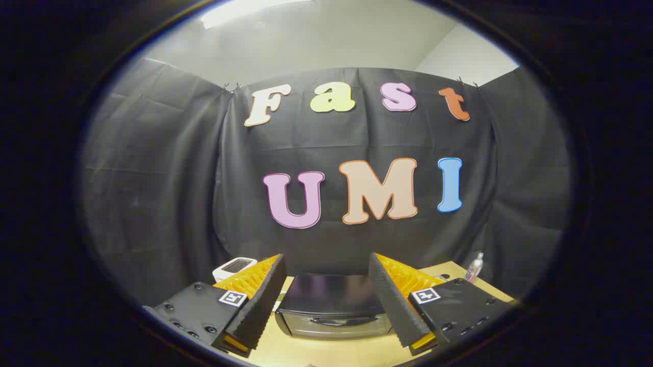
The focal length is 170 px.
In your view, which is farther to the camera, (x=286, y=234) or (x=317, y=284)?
(x=286, y=234)

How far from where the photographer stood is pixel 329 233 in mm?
727

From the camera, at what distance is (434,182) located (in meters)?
0.683

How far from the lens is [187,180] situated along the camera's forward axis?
611 mm

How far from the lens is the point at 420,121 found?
0.689 metres

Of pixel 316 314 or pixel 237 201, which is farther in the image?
pixel 237 201

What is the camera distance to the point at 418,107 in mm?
691

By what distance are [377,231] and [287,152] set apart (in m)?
0.586

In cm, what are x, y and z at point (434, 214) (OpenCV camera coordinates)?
(50.2, 13.3, 68.7)

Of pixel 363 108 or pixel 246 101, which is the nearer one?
pixel 363 108

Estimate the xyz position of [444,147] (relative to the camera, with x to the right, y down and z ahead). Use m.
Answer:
(0.577, -0.248, 0.674)

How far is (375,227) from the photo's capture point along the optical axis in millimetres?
709

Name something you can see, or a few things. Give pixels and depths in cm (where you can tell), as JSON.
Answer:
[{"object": "table", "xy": [326, 351]}, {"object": "dark grille", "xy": [233, 267], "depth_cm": 52.1}, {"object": "black toaster oven", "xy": [330, 306], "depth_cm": 42.9}, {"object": "small clear bottle", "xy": [474, 267]}]

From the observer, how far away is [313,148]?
28.90 inches

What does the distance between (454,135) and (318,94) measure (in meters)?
0.779

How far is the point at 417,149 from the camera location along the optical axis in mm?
688

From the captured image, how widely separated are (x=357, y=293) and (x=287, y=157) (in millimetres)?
723

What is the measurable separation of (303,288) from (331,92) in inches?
41.82
